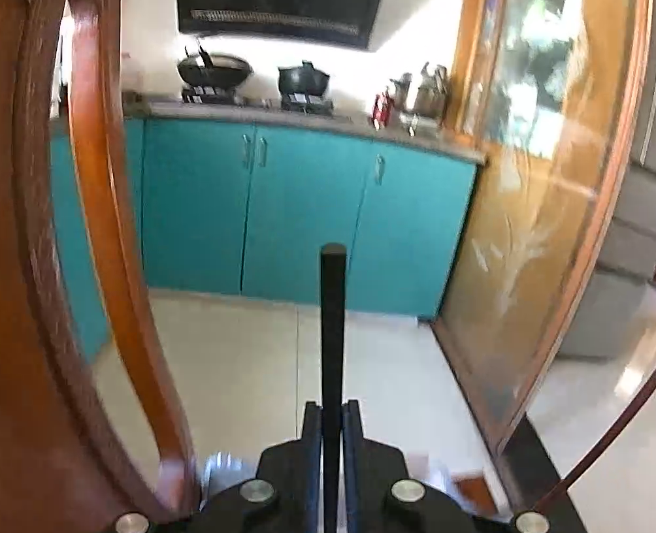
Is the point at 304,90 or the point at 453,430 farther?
the point at 304,90

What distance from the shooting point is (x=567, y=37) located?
939 millimetres

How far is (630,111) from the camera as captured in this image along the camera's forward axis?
2.244 ft

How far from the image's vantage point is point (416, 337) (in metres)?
1.666

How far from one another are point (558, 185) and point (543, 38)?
1.868 ft

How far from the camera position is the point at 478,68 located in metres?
1.602

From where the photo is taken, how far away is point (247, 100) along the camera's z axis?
1.608m

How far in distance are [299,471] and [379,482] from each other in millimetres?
18

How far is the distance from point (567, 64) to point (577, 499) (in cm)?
135.7

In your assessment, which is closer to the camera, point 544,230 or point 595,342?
point 544,230

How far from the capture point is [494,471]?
40.23 inches

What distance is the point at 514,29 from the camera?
126.9cm

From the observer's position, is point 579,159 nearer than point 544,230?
Yes

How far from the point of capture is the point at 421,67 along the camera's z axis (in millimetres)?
1789

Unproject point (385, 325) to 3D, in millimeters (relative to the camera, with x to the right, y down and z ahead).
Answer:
(250, 253, 1712)

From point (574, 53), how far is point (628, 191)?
0.781 meters

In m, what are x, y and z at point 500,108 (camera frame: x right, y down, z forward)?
(0.665, -0.636, 1.390)

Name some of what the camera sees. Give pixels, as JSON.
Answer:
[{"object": "red chopstick", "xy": [608, 436]}, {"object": "black chopstick", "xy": [332, 312]}]
